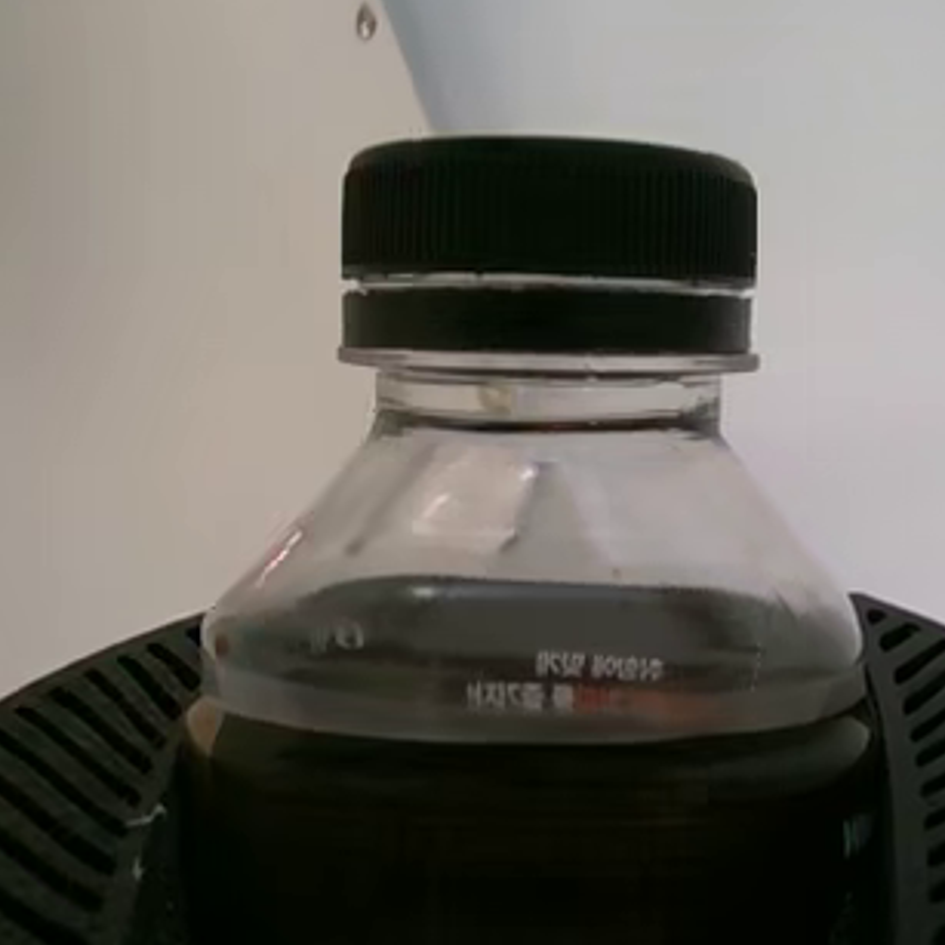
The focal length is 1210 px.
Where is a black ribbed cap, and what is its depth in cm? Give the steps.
Location: (530, 207)
Opposite edges: (548, 275), (552, 140)
Size in the image = √((552 − 548)² + (275 − 140)²) = 135 px
Actual size ≈ 1.1 cm
Depth = focal length × actual size ÷ size in the image = 1210 × 1.1 ÷ 135 = 9.9 cm
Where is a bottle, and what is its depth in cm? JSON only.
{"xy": [524, 771], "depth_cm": 8.9}
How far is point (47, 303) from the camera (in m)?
0.398
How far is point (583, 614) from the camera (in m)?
0.094
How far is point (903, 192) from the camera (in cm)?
61.0
